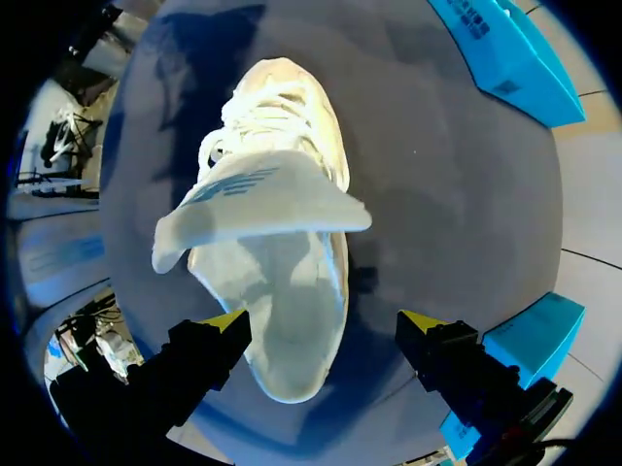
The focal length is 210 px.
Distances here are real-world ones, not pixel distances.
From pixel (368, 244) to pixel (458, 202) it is 0.13 m.
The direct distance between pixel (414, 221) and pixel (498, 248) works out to 0.16 m.
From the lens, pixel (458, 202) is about 0.21 m away.
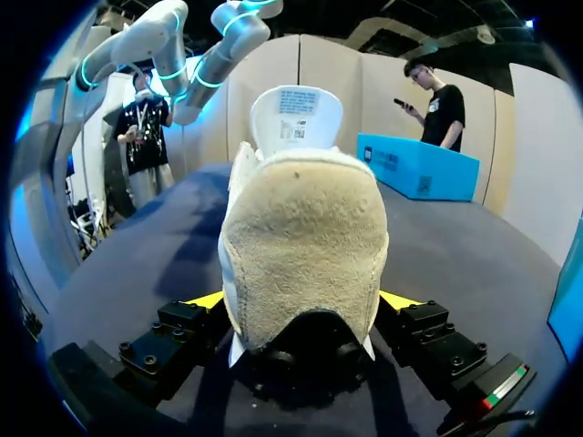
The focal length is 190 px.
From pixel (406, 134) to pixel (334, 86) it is 0.86 m.
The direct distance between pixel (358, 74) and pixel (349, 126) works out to 0.61 m.
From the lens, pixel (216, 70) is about 0.36 m away.
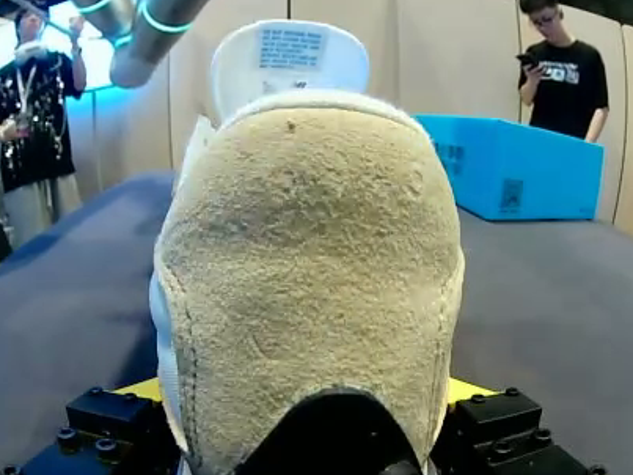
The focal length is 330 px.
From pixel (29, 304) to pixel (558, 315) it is 0.42 m.
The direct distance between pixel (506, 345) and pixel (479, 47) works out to 2.06 m.
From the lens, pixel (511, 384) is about 0.14 m away.
